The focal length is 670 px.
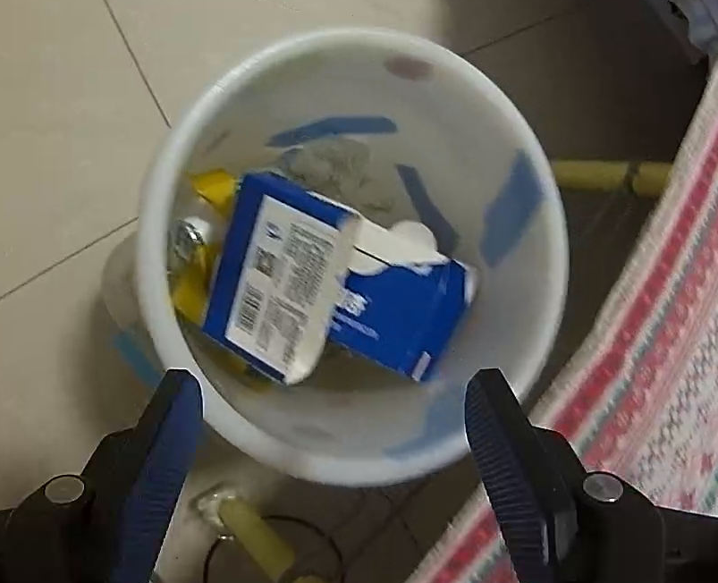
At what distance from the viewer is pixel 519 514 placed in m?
0.075

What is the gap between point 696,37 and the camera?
467 mm

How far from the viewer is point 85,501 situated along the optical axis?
2.64 inches

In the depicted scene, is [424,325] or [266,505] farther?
[266,505]

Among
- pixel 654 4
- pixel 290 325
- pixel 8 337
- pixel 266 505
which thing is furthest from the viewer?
pixel 654 4

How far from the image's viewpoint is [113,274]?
0.364m

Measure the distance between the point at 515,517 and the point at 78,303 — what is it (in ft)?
1.569

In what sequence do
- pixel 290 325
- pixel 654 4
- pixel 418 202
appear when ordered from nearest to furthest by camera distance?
1. pixel 290 325
2. pixel 418 202
3. pixel 654 4

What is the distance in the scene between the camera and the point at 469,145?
10.85 inches

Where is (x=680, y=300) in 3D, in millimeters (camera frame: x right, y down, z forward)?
(179, 9, 277)

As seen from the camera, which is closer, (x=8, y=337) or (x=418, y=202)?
(x=418, y=202)

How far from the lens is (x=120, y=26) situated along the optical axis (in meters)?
0.483

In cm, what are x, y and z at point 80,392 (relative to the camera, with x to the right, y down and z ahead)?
(-25.1, 9.7, 46.3)

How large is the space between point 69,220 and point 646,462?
49.1cm

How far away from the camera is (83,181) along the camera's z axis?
1.543ft

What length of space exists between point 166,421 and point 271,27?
0.543 m

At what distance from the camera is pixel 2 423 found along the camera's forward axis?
17.08 inches

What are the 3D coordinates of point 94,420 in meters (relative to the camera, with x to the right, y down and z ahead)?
(-0.240, 0.123, 0.466)

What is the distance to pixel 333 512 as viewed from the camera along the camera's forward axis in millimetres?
551

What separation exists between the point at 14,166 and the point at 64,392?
0.216m

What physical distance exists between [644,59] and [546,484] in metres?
0.879

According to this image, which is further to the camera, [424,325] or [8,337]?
[8,337]

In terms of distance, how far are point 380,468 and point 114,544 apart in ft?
0.565
